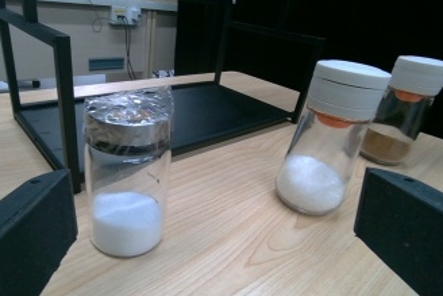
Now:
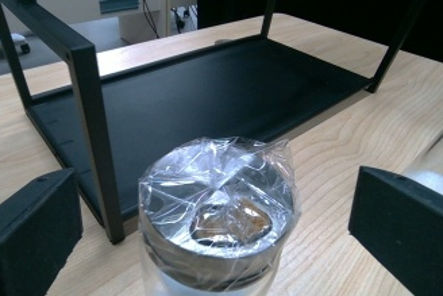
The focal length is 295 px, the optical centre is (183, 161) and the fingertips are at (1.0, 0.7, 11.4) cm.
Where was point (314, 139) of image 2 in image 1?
[240, 147]
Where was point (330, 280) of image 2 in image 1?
[230, 222]
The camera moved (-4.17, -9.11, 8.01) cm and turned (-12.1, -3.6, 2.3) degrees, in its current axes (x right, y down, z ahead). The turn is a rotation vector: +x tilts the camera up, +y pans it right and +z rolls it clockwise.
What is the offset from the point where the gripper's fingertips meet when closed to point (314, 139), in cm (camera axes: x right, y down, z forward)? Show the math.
Match in image 1: (240, 147)
Lens distortion: small
Without the rotation = (240, 147) rotated by (12.1, 3.6, -2.3) degrees = (260, 79)
Disparity in y = 79 - 139 = -60 px
Pixels from centre = 79 - 161 = -82 px
Depth = (focal length * move down - pixels from centre * move ahead) / disparity = (295 * (-9.11) - (-82) * 8.01) / (-60) = (-2687.45 - (-656.82)) / (-60) = -2030.63 / (-60) = 33.8 cm
Right of the camera = (x - centre x) * depth / focal length = (314 - 183) * 33.8 / 295 = 15.0 cm
Down from the camera = (y - centre y) * depth / focal length = (139 - 161) * 33.8 / 295 = -2.5 cm
From the fingertips = (right, down, depth) - fingertips = (15.0, -2.5, 33.8) - (1.0, 0.7, 11.4) = (14.0, -3.2, 22.4) cm
Between the fingers? no
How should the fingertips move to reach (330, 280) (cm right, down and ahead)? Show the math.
Match in image 1: (230, 222)
Lens distortion: small
Without the rotation = (230, 222) rotated by (12.1, 3.6, -2.3) degrees = (249, 157)
Disparity in y = 157 - 280 = -123 px
Pixels from centre = 157 - 161 = -4 px
Depth = (focal length * move down - pixels from centre * move ahead) / disparity = (295 * (-9.11) - (-4) * 8.01) / (-123) = (-2687.45 - (-32.04)) / (-123) = -2655.41 / (-123) = 21.6 cm
Right of the camera: about 10.9 cm
Down from the camera: about 8.8 cm
From the fingertips = (right, down, depth) - fingertips = (10.9, 8.8, 21.6) - (1.0, 0.7, 11.4) = (9.9, 8.1, 10.2) cm
Between the fingers? no
